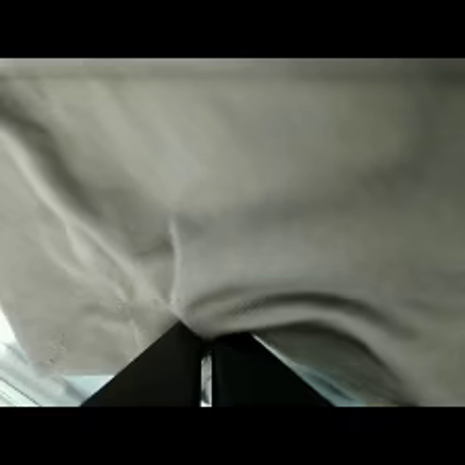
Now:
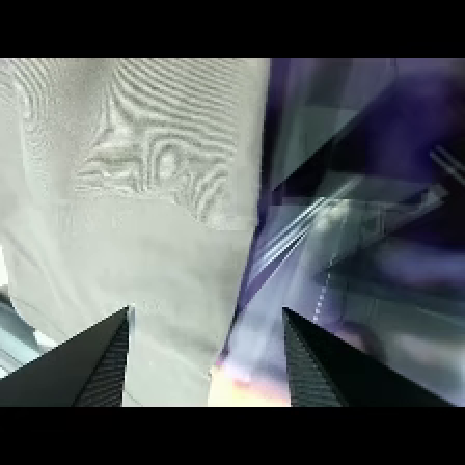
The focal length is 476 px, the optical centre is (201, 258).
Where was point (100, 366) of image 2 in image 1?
on the gripper
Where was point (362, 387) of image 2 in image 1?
on the gripper
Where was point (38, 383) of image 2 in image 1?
on the gripper
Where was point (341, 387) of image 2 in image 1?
on the gripper
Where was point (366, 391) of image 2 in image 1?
on the gripper
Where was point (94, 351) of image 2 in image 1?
on the gripper
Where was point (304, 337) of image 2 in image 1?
on the gripper
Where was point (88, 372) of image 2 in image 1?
on the gripper
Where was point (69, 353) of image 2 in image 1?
on the gripper
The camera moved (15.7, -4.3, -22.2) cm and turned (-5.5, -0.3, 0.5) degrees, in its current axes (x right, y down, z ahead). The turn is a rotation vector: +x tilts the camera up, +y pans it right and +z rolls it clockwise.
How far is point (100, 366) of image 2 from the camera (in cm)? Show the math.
Same point in image 1: it moves with the camera, so can't triangulate
Depth ~ 15.5 cm
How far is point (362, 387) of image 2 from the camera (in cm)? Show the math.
Same point in image 1: it moves with the camera, so can't triangulate
Depth ~ 12.9 cm
